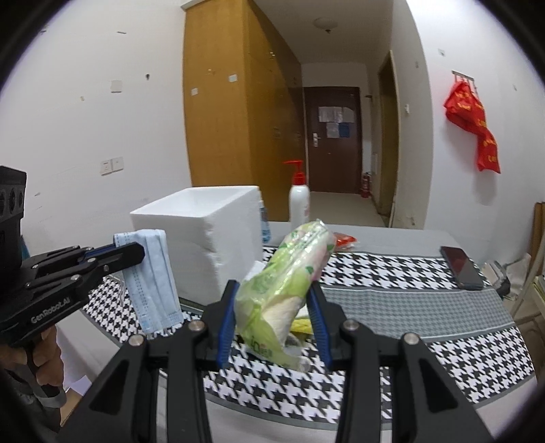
### Camera-wise, point x=209, y=185 or point x=164, y=392, which is closer?
point x=164, y=392

### Camera-wise, point x=348, y=310 or point x=253, y=125, which is closer?
point x=348, y=310

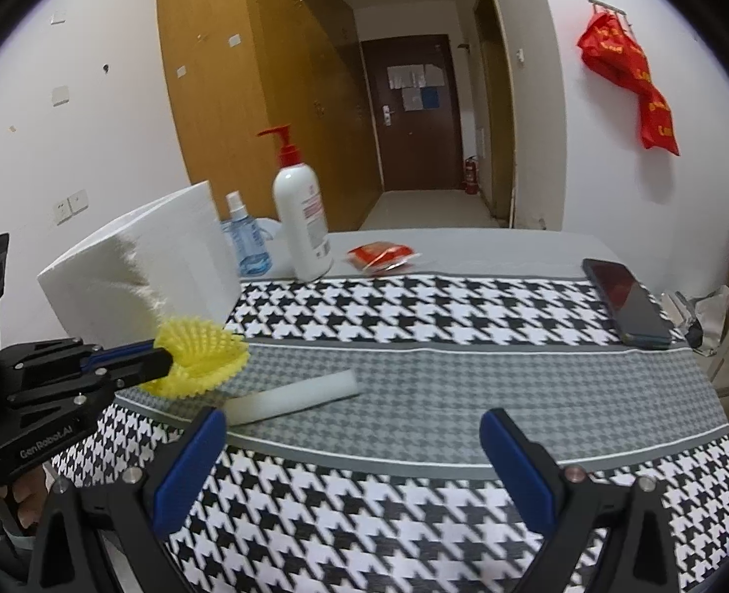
### Camera-wise, point x=376, y=163 or point x=524, y=373, which is closer?
point x=524, y=373

### Camera-wise, point x=594, y=220 or point x=392, y=133, which is closer?
point x=594, y=220

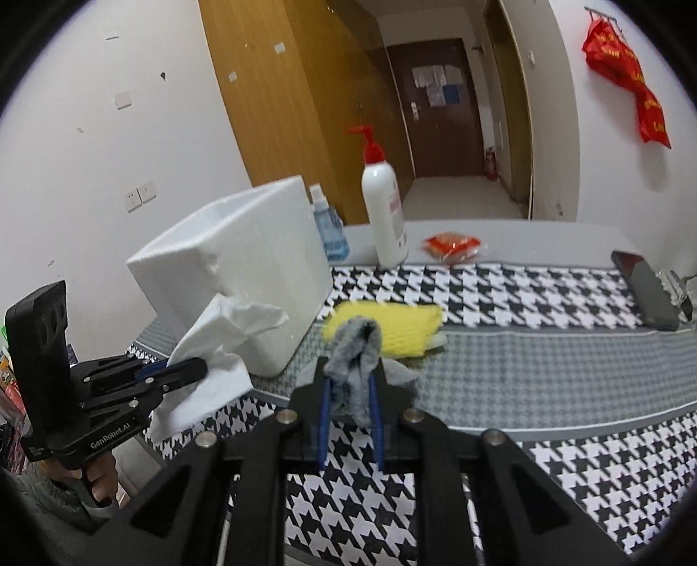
### Camera-wise, point x=425, y=242 or point x=421, y=147, which is closer?
point x=425, y=242

### Camera-wise, point x=200, y=306 or point x=302, y=433, which is closer?
point x=302, y=433

